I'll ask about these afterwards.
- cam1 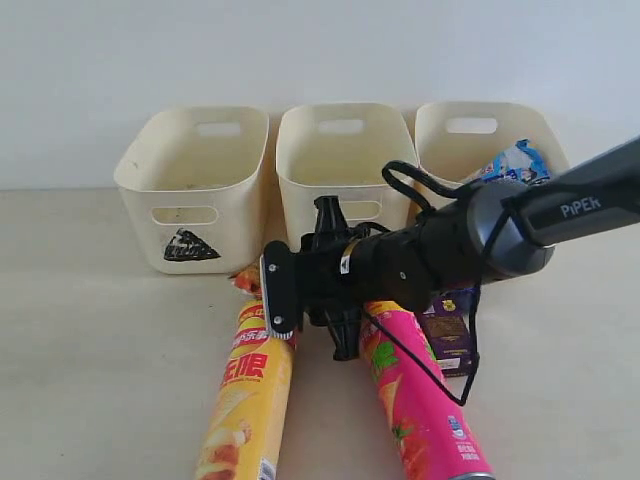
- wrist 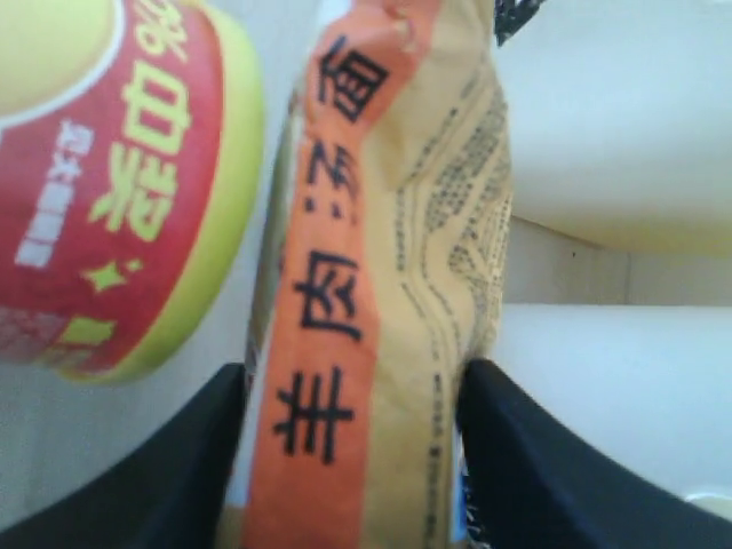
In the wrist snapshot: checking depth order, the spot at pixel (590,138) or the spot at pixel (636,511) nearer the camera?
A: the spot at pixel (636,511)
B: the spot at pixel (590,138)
A
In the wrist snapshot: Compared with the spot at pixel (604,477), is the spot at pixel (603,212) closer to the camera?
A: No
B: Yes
A
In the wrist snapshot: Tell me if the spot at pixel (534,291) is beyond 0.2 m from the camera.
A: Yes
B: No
A
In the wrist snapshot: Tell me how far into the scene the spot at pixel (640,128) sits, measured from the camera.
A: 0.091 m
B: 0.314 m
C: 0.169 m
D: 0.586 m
C
